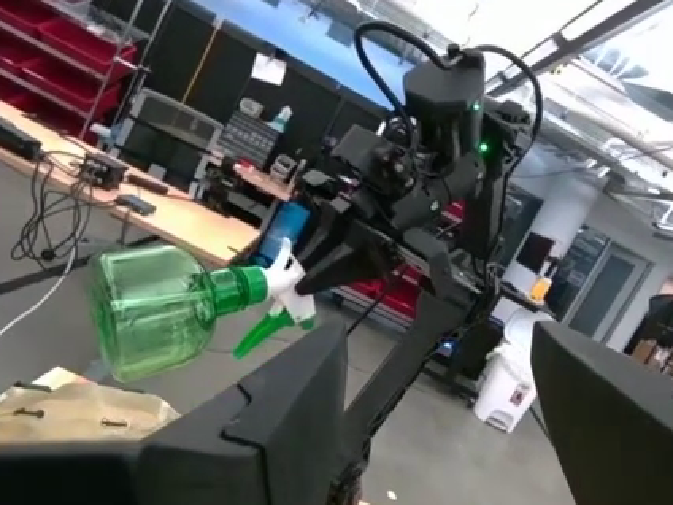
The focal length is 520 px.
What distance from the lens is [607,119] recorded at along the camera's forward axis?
4295mm

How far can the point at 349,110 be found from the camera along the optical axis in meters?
4.57

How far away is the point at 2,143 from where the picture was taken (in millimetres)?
1860

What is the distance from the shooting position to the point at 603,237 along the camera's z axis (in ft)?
15.96

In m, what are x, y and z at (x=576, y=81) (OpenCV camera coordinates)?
(2.139, -1.520, 4.355)

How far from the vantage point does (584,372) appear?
0.253 ft

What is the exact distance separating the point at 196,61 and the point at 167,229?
3.06 meters

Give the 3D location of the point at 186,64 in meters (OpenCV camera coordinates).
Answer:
(-1.236, -1.571, 4.470)

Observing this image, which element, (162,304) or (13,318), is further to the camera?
(13,318)

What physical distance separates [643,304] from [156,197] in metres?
4.68

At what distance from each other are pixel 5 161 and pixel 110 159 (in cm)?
35.2

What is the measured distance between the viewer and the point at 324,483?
0.291 ft

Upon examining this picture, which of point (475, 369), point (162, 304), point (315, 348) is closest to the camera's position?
point (315, 348)

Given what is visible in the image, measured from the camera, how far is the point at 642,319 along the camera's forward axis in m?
4.86

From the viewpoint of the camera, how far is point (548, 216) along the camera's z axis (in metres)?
4.84

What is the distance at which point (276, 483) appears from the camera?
0.216 ft

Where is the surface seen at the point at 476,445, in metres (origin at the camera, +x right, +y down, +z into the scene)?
(0.941, 1.290, 3.326)

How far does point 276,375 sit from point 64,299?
3.01 metres

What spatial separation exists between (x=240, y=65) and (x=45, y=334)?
2916 millimetres

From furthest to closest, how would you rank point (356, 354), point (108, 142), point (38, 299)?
1. point (356, 354)
2. point (108, 142)
3. point (38, 299)

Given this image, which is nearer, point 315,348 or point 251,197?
point 315,348

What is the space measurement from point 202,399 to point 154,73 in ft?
9.96

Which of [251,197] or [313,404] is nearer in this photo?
[313,404]
